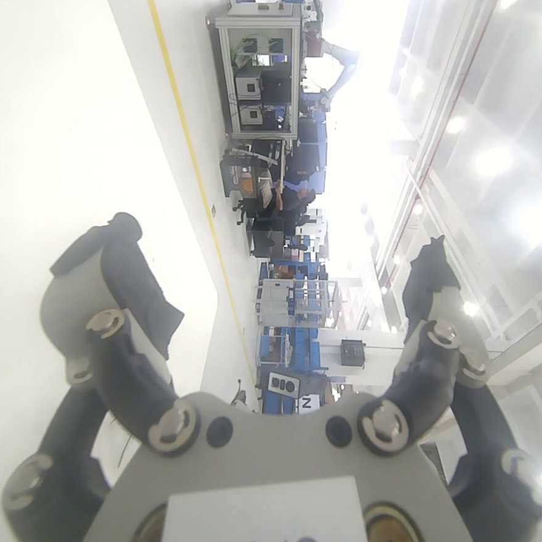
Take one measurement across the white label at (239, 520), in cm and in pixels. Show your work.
Physical span ≈ 3.9 cm
Endpoints: (166, 520), (363, 520)
Apparent span = 363 - 166 = 197 px
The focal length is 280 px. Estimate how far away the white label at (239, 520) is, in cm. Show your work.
Distance from the camera = focal length × physical span / apparent span = 280 × 3.9 / 197 = 5.5 cm
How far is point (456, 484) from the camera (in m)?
0.074
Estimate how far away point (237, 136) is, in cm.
329.4
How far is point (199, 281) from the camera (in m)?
0.753
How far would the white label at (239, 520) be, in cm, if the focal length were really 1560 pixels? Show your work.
Distance from the camera = focal length × physical span / apparent span = 1560 × 3.9 / 197 = 30.9 cm
